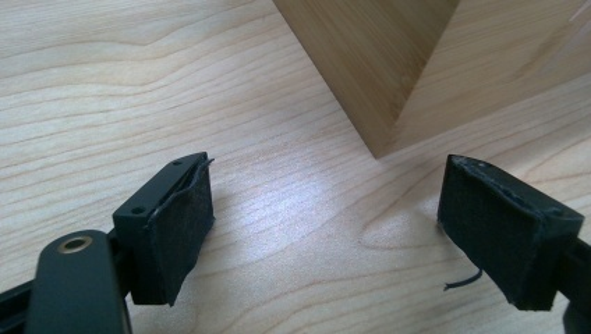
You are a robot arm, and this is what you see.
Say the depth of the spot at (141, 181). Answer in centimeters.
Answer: The depth is 10.7 centimeters.
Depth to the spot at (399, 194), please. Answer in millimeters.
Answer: The camera is 106 millimeters from the spot at (399, 194).
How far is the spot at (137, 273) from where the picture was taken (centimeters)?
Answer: That's 6.2 centimeters.
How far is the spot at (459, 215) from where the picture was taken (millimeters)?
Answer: About 82 millimeters from the camera.
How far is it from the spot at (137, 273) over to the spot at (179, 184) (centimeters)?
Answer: They're about 2.2 centimeters apart.
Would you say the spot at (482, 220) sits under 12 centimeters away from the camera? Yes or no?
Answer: yes
